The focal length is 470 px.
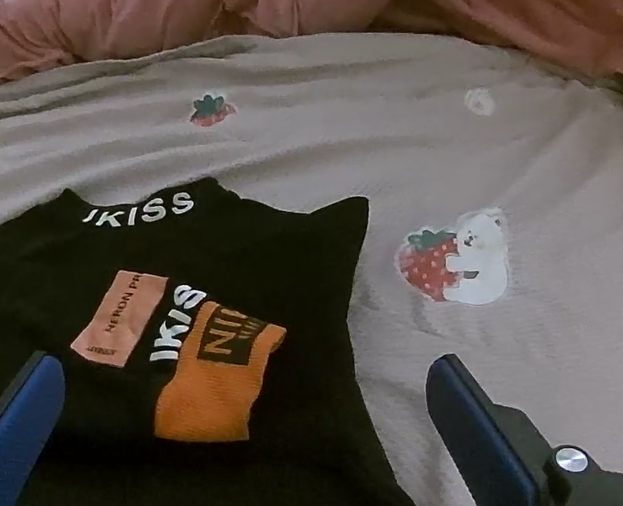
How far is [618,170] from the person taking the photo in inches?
14.42

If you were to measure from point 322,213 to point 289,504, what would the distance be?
0.607 feet

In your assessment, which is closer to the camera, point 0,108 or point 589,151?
point 589,151

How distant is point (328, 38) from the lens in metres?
0.511

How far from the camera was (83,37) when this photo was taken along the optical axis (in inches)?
20.01

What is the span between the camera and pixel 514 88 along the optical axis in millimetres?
461

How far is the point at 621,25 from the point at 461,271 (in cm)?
35.8

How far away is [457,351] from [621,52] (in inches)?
16.34

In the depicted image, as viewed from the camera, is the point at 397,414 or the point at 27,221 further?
the point at 27,221

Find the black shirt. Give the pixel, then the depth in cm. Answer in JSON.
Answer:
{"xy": [127, 311], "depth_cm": 27.5}

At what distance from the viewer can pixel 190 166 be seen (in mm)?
402

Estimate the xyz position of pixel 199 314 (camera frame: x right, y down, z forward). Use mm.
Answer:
(-63, 36, 263)

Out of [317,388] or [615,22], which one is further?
[615,22]

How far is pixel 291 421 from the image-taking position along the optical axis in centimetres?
22.6

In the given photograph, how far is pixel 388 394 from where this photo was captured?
25.0cm

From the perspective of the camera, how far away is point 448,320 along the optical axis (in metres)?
0.286

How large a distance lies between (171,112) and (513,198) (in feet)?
1.156

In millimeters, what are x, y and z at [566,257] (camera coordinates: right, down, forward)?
(186, 5, 307)
